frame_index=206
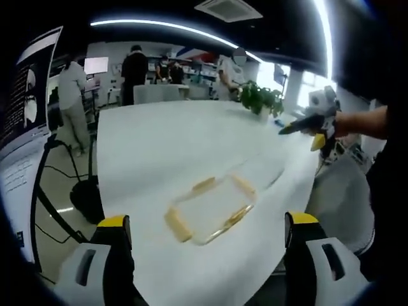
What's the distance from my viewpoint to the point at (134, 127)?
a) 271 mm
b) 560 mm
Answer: b
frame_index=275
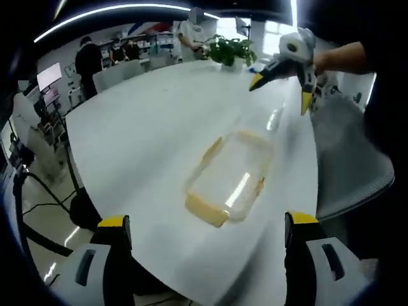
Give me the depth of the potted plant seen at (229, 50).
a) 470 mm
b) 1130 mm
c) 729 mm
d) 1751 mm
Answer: c
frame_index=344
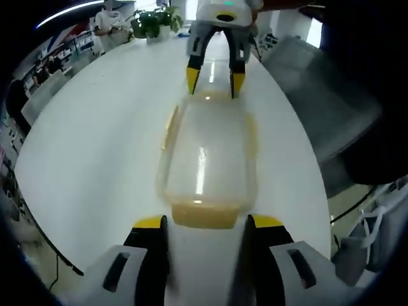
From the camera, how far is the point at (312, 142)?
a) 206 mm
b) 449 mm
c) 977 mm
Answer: a
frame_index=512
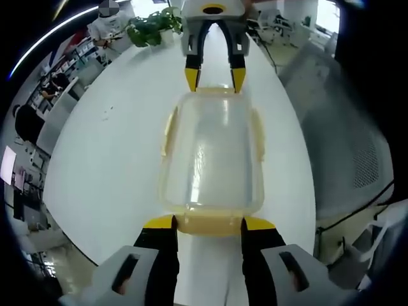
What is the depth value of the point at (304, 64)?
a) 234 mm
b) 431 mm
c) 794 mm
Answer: a
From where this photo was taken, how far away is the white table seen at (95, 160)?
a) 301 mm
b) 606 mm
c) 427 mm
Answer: a
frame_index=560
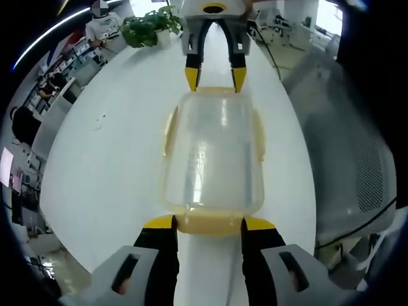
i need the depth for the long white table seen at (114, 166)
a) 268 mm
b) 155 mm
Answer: a
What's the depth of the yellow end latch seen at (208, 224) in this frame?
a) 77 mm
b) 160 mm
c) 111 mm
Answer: c
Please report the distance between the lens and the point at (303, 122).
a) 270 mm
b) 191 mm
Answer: a
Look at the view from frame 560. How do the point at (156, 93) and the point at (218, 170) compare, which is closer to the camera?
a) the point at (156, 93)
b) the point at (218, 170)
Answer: b
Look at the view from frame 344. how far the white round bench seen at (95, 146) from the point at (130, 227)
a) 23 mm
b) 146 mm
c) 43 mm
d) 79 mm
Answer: b
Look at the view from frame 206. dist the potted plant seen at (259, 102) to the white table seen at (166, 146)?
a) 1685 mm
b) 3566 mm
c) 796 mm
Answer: c
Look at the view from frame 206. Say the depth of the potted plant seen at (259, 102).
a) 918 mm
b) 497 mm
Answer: a
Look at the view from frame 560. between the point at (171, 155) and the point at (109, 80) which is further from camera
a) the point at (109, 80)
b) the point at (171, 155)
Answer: a
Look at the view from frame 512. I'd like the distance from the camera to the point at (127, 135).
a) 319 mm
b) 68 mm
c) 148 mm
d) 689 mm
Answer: a
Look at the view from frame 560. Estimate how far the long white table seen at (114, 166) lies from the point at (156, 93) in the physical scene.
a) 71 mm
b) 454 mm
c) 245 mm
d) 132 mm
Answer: c
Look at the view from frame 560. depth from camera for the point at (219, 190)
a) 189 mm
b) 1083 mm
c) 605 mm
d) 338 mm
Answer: a
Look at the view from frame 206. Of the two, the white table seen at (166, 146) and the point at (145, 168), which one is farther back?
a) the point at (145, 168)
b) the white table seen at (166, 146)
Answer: b
